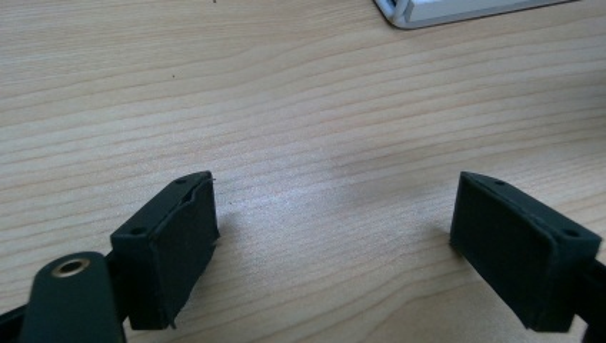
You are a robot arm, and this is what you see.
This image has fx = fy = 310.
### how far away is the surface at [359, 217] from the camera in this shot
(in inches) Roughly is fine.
That's 4 in.

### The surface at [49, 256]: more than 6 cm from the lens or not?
yes

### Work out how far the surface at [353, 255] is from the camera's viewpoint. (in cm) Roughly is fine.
It's 10 cm away.

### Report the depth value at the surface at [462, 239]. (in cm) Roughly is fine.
That's 9 cm.

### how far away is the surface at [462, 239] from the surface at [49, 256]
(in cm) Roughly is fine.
I'd say 13 cm.

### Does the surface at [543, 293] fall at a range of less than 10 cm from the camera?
yes

